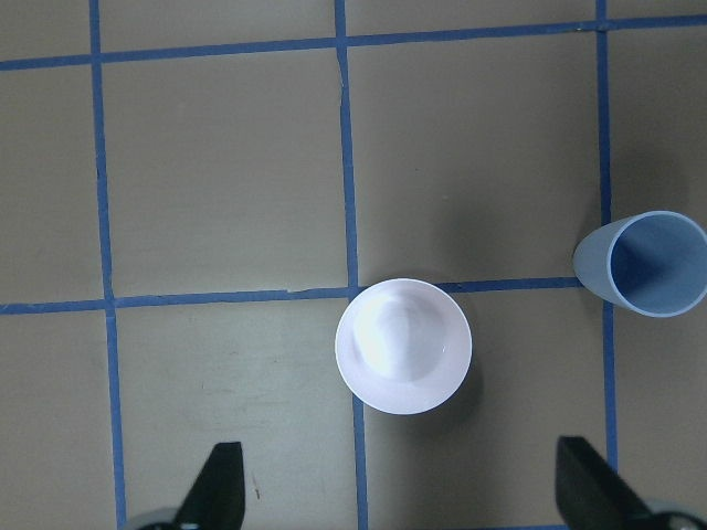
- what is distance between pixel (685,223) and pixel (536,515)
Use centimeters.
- approximately 29.7 centimeters
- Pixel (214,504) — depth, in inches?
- approximately 4.4 inches
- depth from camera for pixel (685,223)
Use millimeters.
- approximately 392 millimeters
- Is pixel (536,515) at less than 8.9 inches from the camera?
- nope
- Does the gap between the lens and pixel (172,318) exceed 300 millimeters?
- yep
